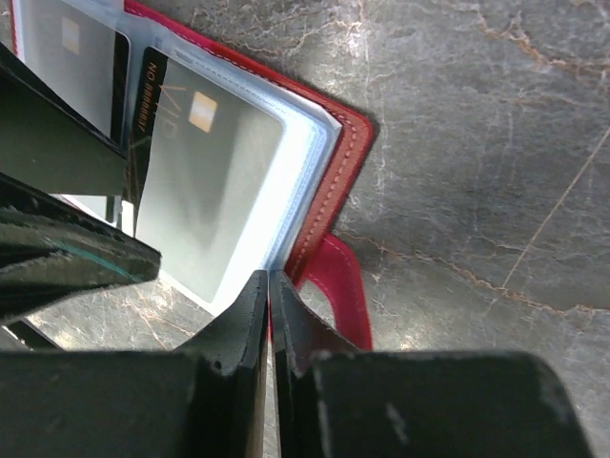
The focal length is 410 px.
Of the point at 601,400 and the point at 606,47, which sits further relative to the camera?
the point at 601,400

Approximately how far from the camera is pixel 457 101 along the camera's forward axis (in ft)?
0.353

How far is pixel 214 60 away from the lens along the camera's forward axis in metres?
0.129

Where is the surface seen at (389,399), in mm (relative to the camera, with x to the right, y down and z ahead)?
(6, 13, 32)

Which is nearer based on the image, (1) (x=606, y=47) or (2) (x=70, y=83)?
(1) (x=606, y=47)

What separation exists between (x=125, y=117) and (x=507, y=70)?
127 mm

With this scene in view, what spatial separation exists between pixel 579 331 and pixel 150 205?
0.494 feet

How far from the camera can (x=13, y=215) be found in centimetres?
9.4

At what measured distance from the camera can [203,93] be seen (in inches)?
5.24

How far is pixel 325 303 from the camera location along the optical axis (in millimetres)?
150

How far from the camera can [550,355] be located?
0.124 meters

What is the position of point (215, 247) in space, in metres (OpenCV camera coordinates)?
(-0.035, 0.007, 0.159)

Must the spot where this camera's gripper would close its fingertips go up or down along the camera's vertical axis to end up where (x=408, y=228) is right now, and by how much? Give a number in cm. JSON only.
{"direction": "up", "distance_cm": 1.8}

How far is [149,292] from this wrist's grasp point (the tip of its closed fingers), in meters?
0.088

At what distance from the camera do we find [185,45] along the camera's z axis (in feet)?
0.432

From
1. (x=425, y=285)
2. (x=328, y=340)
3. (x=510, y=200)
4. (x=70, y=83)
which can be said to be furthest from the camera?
(x=70, y=83)

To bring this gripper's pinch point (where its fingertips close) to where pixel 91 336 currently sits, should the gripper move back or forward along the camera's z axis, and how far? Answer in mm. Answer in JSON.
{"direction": "forward", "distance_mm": 106}

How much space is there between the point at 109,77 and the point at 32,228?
73mm

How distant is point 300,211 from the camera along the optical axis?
0.450 ft

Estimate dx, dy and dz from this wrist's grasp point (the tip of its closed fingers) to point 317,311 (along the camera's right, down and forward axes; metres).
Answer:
(0.018, 0.013, 0.005)

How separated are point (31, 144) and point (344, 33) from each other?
11.0 centimetres

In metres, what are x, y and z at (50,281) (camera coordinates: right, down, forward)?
(-0.078, 0.016, 0.121)

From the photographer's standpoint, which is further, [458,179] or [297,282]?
[297,282]

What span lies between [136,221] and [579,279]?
0.156 meters

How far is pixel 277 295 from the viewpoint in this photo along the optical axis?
11.5 cm

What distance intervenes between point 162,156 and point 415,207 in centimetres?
9.2

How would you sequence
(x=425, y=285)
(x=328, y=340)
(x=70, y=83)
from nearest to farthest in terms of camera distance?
(x=328, y=340), (x=425, y=285), (x=70, y=83)
